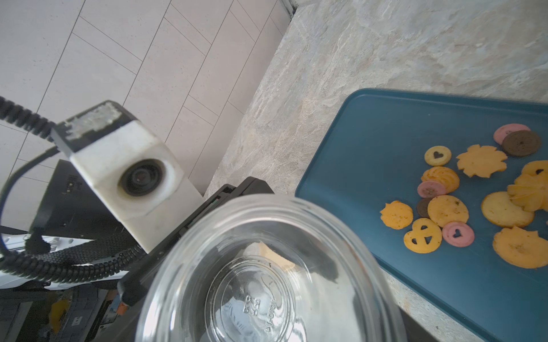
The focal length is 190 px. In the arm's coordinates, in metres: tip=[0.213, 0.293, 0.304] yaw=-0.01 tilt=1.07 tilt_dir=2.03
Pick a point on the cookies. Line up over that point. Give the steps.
Cookies: at (449, 211)
Spot straight below the gripper: (384, 282)
Gap right in the image ≈ 0.102 m
Gap up in the image ≈ 0.085 m
Image right, in the arm's axes = (cos(yaw), sin(yaw)) = (cos(-0.01), sin(-0.01)) = (1.000, -0.010)
Image up, in the arm's axes = (-sin(yaw), cos(yaw)) = (0.010, 1.000)
Move = gap right × image right + gap up × image up = 0.102 × (1.000, -0.010) + 0.085 × (0.010, 1.000) = (0.103, 0.084) m
Goal = tip + move = (0.213, 0.293) + (0.103, 0.084) = (0.316, 0.377) m
Length of the move = √(0.103² + 0.084²) = 0.133 m
Already lined up (within 0.02 m)? 0.133 ≥ 0.02, so no
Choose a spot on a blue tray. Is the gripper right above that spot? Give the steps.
Blue tray: at (370, 133)
Spot straight below the gripper: (384, 282)
Gap right in the image ≈ 0.034 m, after correcting for the viewing angle (in raw pixels, the point is left of the landing spot)
Gap up in the image ≈ 0.245 m
Image right, in the arm's axes = (cos(yaw), sin(yaw)) = (cos(-0.01), sin(-0.01)) = (1.000, -0.010)
Image up, in the arm's axes = (-sin(yaw), cos(yaw)) = (0.010, 1.000)
Move = gap right × image right + gap up × image up = 0.034 × (1.000, -0.010) + 0.245 × (0.010, 1.000) = (0.036, 0.245) m
Goal = tip + move = (0.213, 0.293) + (0.036, 0.245) = (0.249, 0.538) m
Length of the move = √(0.036² + 0.245²) = 0.248 m
Lined up (within 0.02 m)? 0.248 ≥ 0.02, so no
